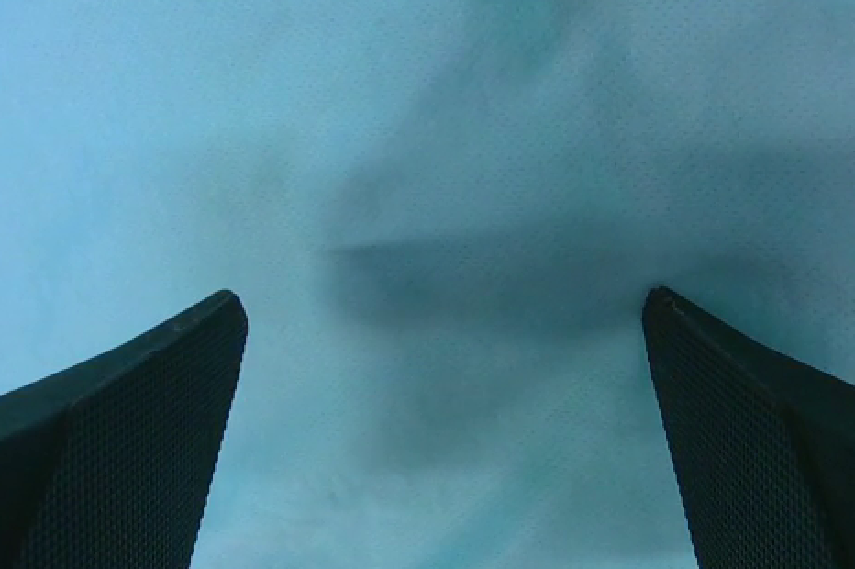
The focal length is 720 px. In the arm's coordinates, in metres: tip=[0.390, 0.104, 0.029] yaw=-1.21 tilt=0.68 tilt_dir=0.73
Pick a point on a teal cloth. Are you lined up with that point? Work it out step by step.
Teal cloth: pixel (437, 61)
Where the gripper would land if it went straight down: (462, 281)
Offset right in the image ≈ -0.004 m
Offset up in the image ≈ 0.050 m
Image right, in the arm's axes = (cos(yaw), sin(yaw)) = (cos(-1.21), sin(-1.21)) = (0.353, -0.936)
Image up, in the arm's axes = (-sin(yaw), cos(yaw)) = (0.936, 0.353)
Move = offset right * image right + offset up * image up = -0.004 * (0.353, -0.936) + 0.050 * (0.936, 0.353) = (0.045, 0.021) m
Goal = tip + move = (0.390, 0.104) + (0.045, 0.021) = (0.435, 0.125) m
Length of the move = sqrt(0.045^2 + 0.021^2) = 0.050 m
Lined up (within 0.02 m)? 0.050 >= 0.02, so no
